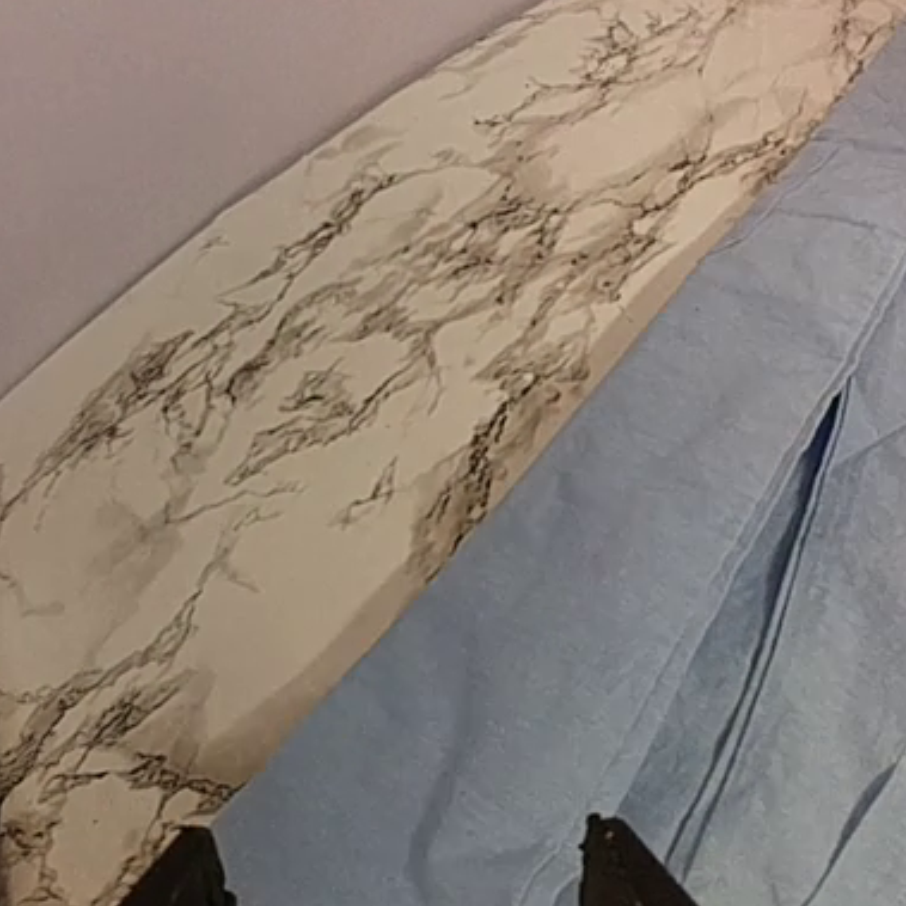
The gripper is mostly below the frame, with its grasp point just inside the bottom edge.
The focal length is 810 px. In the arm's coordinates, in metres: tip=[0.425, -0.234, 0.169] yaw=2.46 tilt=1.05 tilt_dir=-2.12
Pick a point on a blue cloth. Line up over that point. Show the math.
Blue cloth: pixel (797, 613)
Where the gripper would land: (510, 898)
Gap right in the image ≈ 0.100 m
Gap up in the image ≈ 0.083 m
Image right, in the arm's axes = (cos(yaw), sin(yaw)) = (cos(2.46), sin(2.46)) = (-0.777, 0.630)
Image up, in the arm's axes = (-sin(yaw), cos(yaw)) = (-0.630, -0.777)
Move = gap right × image right + gap up × image up = 0.100 × (-0.777, 0.630) + 0.083 × (-0.630, -0.777) = (-0.130, -0.001) m
New position = tip + move = (0.425, -0.234) + (-0.130, -0.001) = (0.295, -0.235) m
Distance to move = √((-0.130)² + (-0.001)²) = 0.130 m
Lined up before the move (within 0.02 m)? 0.130 ≥ 0.02, so no
